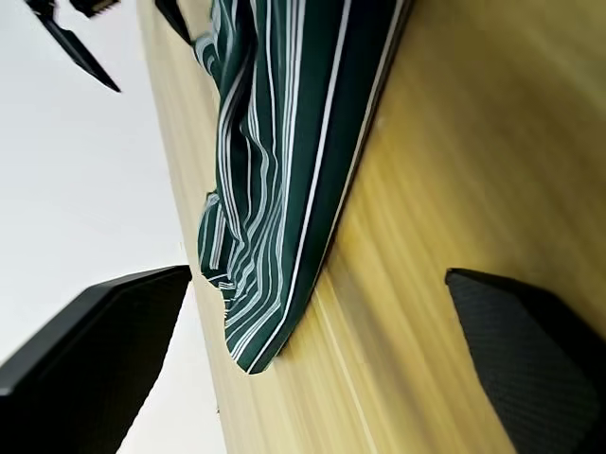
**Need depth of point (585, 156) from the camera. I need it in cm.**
7.0

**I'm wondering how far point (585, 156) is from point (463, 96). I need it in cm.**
4.1

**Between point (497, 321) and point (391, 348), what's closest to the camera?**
point (497, 321)

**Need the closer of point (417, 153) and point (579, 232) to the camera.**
point (579, 232)

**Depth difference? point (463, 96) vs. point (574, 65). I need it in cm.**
2.6

